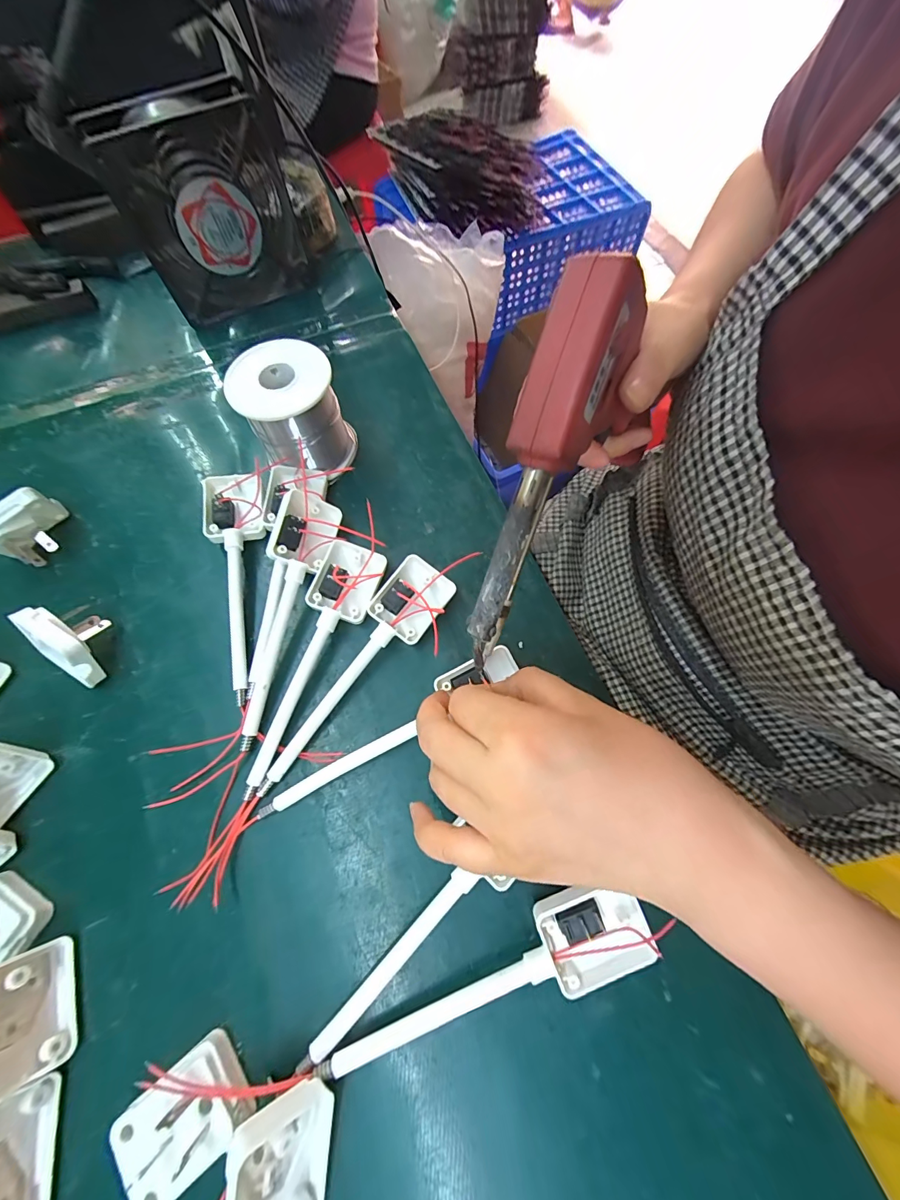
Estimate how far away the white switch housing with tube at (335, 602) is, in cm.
24.6
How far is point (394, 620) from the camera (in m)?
0.234
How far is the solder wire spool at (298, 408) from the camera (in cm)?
28.4
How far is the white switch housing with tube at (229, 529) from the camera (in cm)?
26.5
